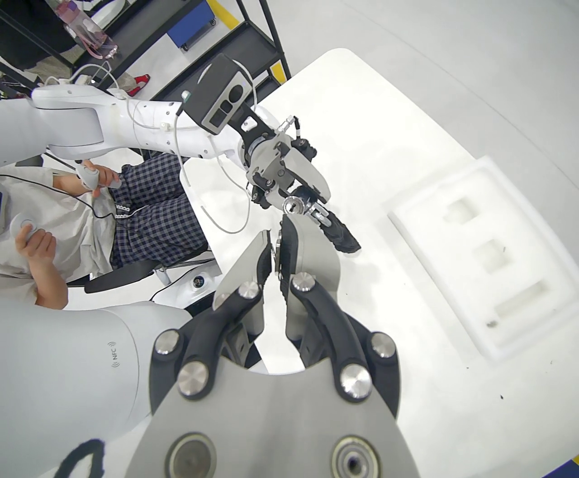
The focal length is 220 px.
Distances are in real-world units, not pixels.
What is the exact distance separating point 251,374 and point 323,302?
0.033m

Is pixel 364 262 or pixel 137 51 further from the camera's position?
pixel 137 51

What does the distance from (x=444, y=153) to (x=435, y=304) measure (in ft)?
1.015

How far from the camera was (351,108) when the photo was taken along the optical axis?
0.525 meters

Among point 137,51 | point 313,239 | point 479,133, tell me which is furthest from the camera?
point 479,133

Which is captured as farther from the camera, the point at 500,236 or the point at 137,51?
the point at 137,51

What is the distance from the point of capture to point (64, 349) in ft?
0.855

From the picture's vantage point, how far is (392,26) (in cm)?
122.6

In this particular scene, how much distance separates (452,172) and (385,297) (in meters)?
0.289

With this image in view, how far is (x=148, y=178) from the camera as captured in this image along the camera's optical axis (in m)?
0.744

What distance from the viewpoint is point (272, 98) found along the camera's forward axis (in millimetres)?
610

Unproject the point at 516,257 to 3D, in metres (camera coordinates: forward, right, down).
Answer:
(0.339, 0.404, 0.048)

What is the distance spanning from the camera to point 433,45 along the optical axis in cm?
111.9

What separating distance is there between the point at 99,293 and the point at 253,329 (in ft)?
6.386

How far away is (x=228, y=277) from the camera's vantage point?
0.314ft

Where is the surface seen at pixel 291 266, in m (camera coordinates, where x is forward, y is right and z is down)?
(0.105, 0.004, 0.018)

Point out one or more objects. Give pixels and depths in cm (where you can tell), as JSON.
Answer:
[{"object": "key", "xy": [276, 252]}, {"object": "white foam tray", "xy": [434, 245], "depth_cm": 38.0}, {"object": "cable", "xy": [338, 232]}]

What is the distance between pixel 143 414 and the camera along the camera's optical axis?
0.339 m
